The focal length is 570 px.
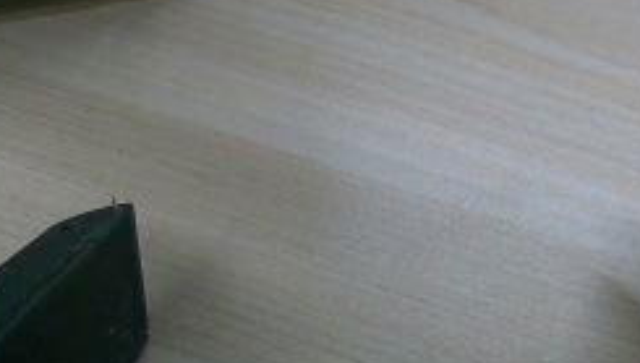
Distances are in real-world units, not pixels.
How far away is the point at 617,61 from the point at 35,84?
5.13 inches

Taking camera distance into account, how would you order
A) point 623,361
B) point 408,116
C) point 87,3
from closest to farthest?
point 623,361
point 408,116
point 87,3

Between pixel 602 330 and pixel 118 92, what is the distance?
0.108 m

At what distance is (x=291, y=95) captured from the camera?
12.4cm

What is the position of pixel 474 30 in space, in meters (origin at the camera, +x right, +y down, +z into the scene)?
(0.036, -0.035, 0.131)

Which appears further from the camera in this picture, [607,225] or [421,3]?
[421,3]

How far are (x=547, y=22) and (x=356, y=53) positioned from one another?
1.80 inches

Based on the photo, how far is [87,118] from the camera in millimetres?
124

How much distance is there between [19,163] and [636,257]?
0.123 meters

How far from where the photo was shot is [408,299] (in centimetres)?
10.1

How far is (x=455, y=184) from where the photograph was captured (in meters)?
0.112

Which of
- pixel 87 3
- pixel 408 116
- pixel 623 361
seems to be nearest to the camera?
pixel 623 361

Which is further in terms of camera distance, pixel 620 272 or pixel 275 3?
pixel 275 3

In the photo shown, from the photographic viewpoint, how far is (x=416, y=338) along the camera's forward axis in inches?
3.85

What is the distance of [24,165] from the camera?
0.391 feet

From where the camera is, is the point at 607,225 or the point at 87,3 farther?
the point at 87,3

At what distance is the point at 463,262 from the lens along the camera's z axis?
0.104m

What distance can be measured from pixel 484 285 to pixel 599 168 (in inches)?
1.41

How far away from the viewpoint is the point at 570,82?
12.2 centimetres

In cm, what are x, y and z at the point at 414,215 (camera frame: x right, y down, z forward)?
(1.8, 0.7, 10.9)

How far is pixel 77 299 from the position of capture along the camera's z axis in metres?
0.068

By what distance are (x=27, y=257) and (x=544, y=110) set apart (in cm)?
10.0

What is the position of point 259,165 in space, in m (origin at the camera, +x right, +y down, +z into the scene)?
(-0.012, -0.003, 0.116)
